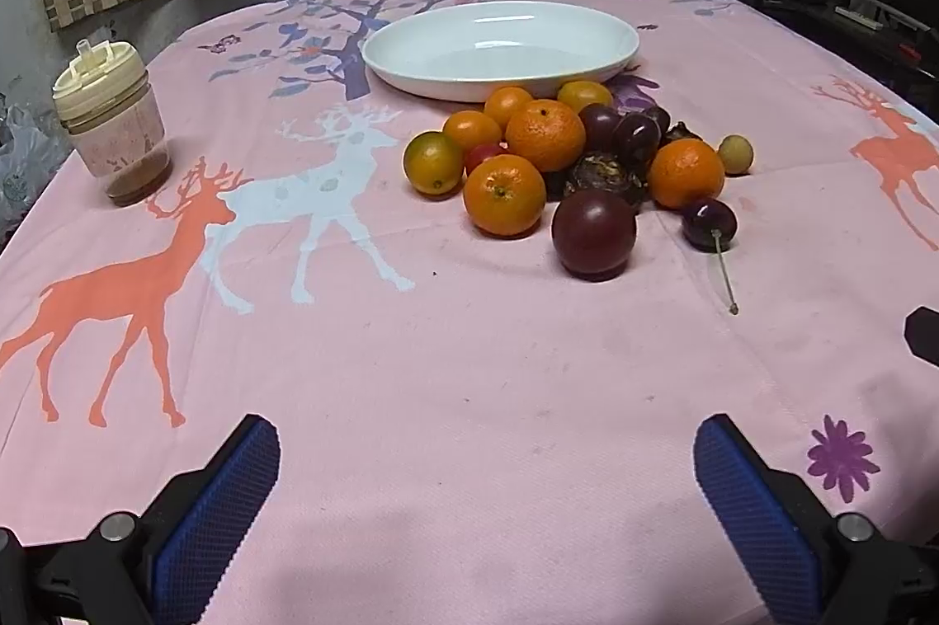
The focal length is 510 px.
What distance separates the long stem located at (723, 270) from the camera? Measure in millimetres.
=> 238 millimetres
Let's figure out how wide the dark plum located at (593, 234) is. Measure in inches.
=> 1.6 inches
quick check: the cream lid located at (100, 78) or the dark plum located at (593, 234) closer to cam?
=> the dark plum
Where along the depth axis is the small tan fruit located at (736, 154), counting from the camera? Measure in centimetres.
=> 29.8 centimetres
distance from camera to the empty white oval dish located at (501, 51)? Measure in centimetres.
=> 46.9 centimetres
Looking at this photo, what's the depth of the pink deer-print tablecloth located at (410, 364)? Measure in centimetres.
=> 21.2 centimetres
